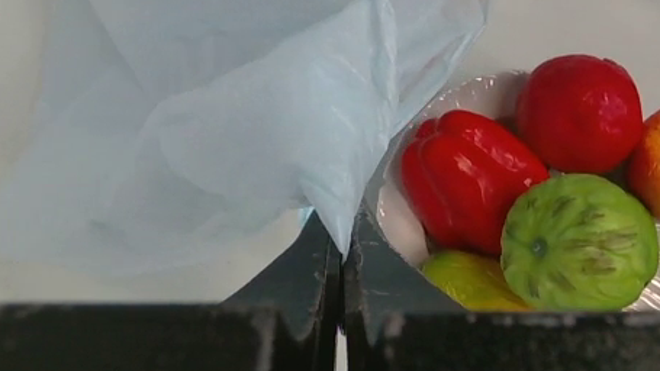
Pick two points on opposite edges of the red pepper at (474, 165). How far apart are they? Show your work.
True size ~ 8.1 cm
Endpoints: (431, 235), (500, 125)
Apparent size = sqrt((500 - 431)**2 + (235 - 125)**2) = 130 px
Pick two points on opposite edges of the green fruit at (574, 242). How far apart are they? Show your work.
True size ~ 7.3 cm
Endpoints: (502, 242), (657, 242)
Apparent size = 657 - 502 = 155 px
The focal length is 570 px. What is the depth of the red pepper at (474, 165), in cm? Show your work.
Distance = focal length * true size / apparent size = 570 * 8.1 / 130 = 35.5 cm
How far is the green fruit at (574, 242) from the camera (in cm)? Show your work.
Distance = focal length * true size / apparent size = 570 * 7.3 / 155 = 26.8 cm
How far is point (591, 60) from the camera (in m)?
0.346
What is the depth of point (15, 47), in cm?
40.0
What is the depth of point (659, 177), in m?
0.337
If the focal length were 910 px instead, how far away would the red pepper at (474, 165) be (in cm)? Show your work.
Distance = focal length * true size / apparent size = 910 * 8.1 / 130 = 56.7 cm
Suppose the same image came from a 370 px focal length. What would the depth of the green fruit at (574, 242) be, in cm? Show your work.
Distance = focal length * true size / apparent size = 370 * 7.3 / 155 = 17.4 cm
